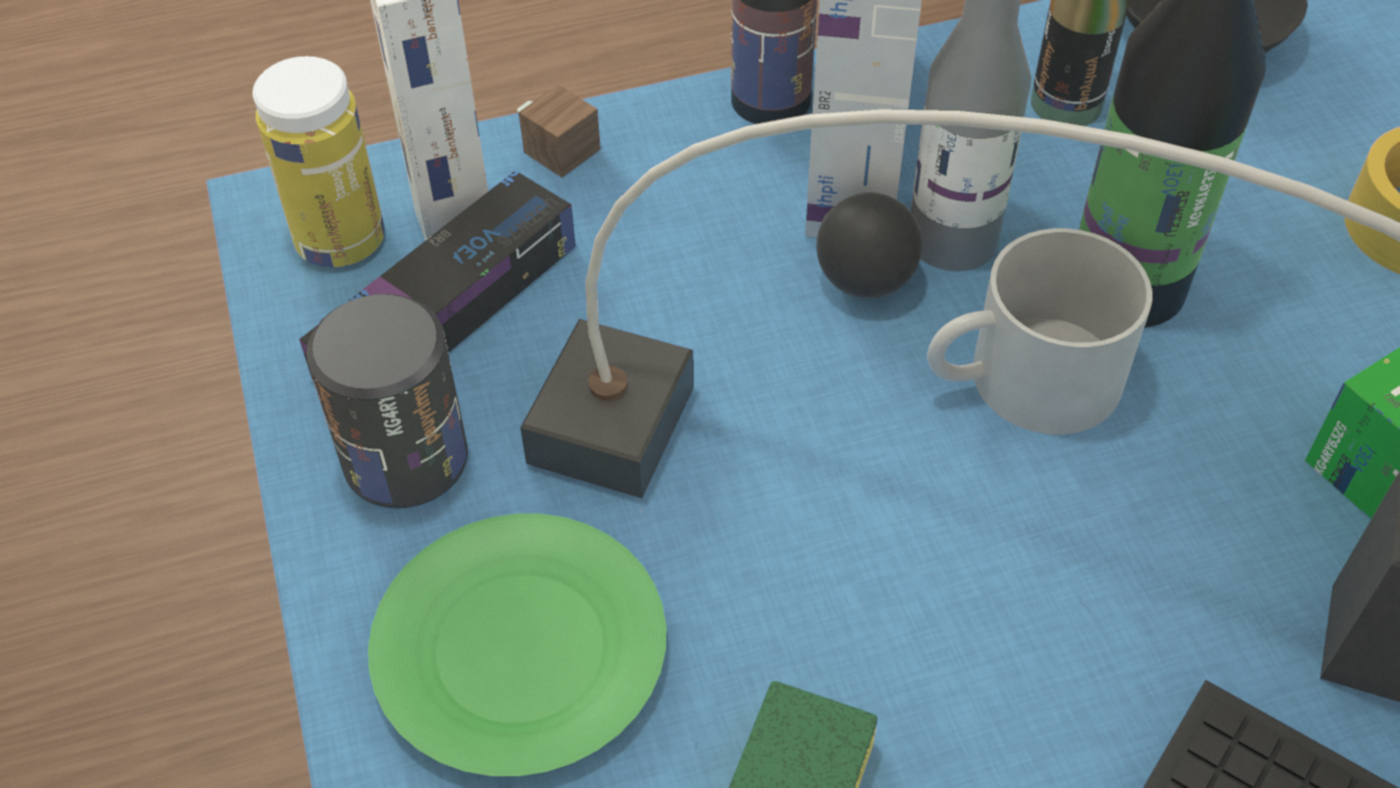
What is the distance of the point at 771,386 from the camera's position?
3.168 feet

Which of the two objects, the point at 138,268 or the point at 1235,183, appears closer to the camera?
the point at 1235,183

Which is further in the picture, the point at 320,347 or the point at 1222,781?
the point at 320,347

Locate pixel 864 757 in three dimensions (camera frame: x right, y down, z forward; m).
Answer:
(0.082, 0.180, 0.782)

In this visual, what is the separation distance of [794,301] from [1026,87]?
197 millimetres

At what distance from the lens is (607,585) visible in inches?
34.13

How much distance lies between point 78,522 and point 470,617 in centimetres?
116.7

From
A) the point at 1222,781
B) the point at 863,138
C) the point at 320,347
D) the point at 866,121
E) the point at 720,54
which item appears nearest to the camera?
the point at 866,121

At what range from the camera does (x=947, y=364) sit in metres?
0.93

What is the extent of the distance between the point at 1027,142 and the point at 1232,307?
0.19 metres

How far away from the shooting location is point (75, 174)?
2.22 metres

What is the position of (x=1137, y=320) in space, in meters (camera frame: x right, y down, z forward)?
(0.247, -0.041, 0.889)

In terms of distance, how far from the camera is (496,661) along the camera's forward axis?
84.5 centimetres

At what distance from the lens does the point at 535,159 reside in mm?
1089

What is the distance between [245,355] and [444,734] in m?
0.30

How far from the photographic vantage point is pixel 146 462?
6.271ft

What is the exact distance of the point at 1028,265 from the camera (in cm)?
95.1
